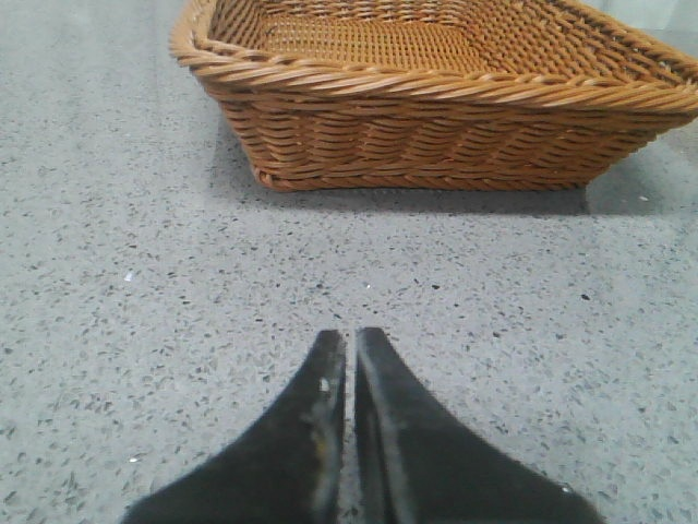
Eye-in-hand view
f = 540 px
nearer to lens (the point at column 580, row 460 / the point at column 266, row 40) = point at column 580, row 460
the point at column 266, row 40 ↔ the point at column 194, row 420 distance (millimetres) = 321
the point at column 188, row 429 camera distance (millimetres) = 148
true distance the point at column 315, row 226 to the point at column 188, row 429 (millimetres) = 107
